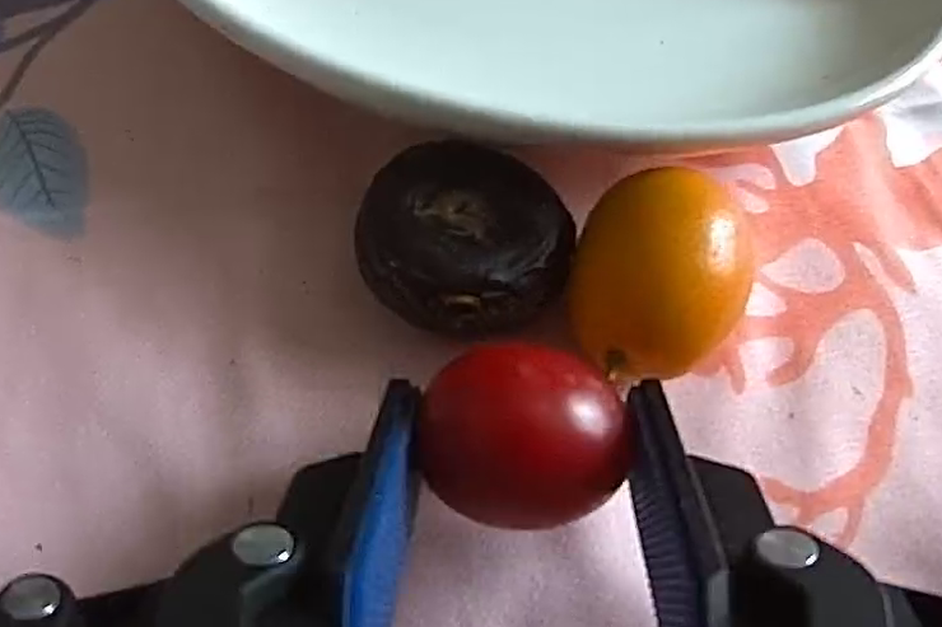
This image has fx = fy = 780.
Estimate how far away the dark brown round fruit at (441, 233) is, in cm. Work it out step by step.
Physical size ≈ 4.0 cm
Endpoints: (361, 207), (568, 276)
Apparent size = sqrt((568 - 361)^2 + (276 - 207)^2) = 218 px
Distance = focal length * physical size / apparent size = 780 * 4.0 / 218 = 14.3 cm
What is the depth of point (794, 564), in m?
0.07
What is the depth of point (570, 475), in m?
0.11
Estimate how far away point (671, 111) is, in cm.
17.9
